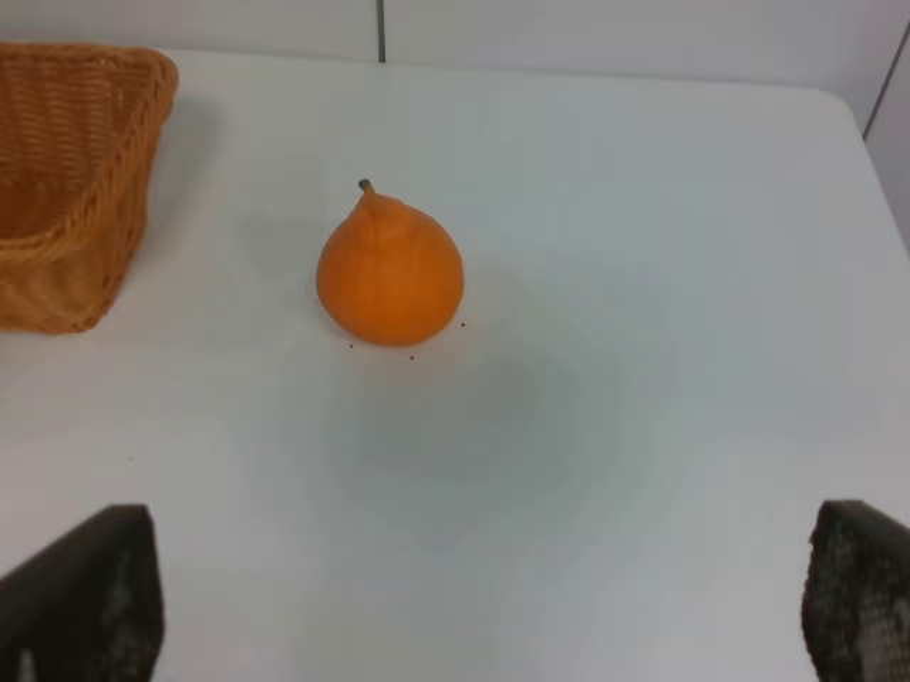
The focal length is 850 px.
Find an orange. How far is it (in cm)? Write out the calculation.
Position in the image: (391, 272)
Edge pixels: (328, 239), (455, 313)
Apparent size = √((455 − 328)² + (313 − 239)²) = 147 px
True size ≈ 8.1 cm
Distance from the camera = focal length × true size / apparent size = 850 × 8.1 / 147 = 46.8 cm
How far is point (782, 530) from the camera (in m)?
0.409
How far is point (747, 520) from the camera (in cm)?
41.4
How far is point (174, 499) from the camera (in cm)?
43.3
